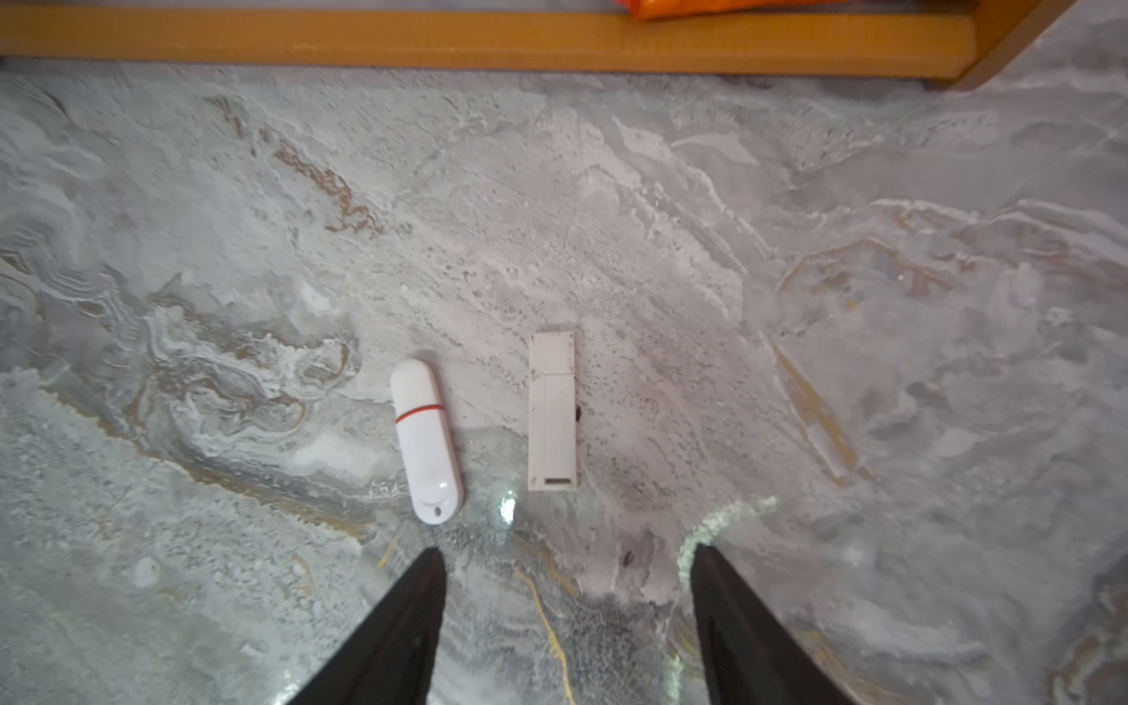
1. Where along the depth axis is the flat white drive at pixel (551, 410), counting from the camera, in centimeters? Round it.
Roughly 15 cm.
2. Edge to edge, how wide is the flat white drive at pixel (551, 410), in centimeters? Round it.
Roughly 2 cm.
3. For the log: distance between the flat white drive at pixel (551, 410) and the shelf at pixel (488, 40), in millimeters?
Roughly 147 mm.
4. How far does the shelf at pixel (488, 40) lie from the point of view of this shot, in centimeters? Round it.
Roughly 17 cm.
